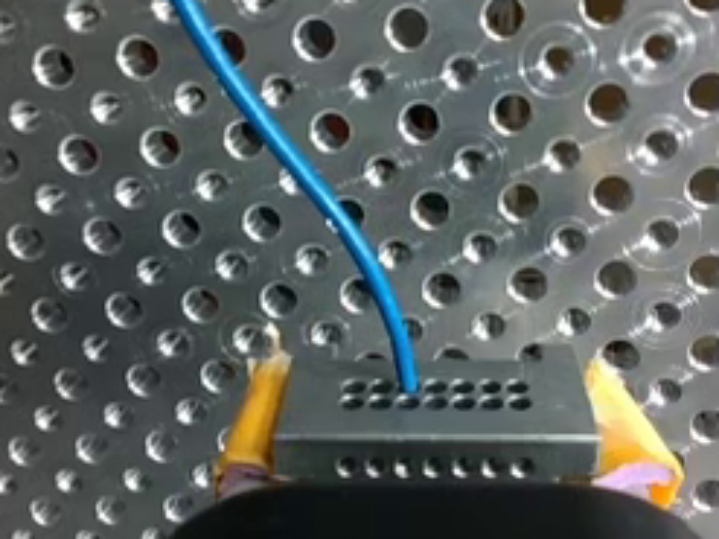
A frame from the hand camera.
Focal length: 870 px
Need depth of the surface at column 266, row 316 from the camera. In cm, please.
21.7 cm
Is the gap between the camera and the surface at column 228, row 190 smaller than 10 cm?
No
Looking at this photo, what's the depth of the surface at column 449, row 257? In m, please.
0.202 m
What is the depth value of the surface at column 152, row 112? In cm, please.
20.1 cm
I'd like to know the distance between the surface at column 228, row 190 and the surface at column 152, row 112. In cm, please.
2.4 cm
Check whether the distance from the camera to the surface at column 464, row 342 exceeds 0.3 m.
No
